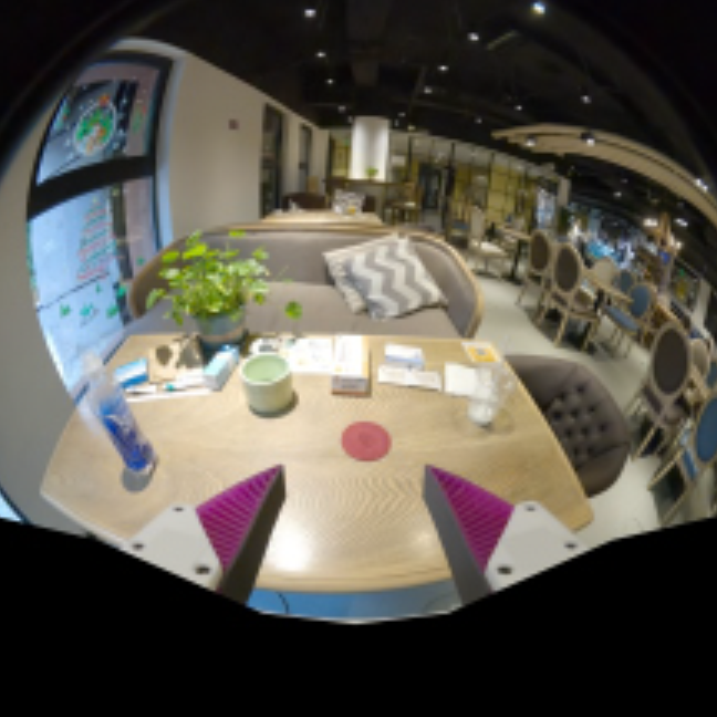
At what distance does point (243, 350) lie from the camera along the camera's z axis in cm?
71.2

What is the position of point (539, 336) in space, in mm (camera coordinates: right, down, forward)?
(1761, -213, 2423)

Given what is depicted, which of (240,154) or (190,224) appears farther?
(240,154)

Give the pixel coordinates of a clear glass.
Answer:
[476,396]

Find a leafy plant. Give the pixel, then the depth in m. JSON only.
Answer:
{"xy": [210, 283], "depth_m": 0.572}

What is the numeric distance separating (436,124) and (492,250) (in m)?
3.274

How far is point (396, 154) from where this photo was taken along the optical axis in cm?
489.0

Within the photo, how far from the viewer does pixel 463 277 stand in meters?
1.329

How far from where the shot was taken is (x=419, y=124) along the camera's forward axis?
4213 mm

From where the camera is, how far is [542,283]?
2.500m

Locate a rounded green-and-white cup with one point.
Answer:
[267,380]

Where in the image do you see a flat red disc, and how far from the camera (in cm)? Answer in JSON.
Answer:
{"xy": [366, 439], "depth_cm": 51.4}

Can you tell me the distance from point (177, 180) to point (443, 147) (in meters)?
5.516

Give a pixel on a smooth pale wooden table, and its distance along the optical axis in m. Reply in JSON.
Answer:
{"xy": [317, 489], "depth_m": 0.422}

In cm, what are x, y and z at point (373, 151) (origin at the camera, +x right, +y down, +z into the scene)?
(26.3, -359.6, 407.0)

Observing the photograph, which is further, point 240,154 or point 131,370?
point 240,154

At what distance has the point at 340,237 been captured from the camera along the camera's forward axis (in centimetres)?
152.4

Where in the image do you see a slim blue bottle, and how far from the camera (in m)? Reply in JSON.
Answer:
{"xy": [121, 433], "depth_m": 0.328}

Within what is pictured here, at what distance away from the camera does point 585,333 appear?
233.3 centimetres

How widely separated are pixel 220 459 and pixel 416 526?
0.343m

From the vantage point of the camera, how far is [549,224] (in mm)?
4941

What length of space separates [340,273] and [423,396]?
1.047m

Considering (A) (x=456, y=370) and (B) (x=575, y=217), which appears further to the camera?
(B) (x=575, y=217)
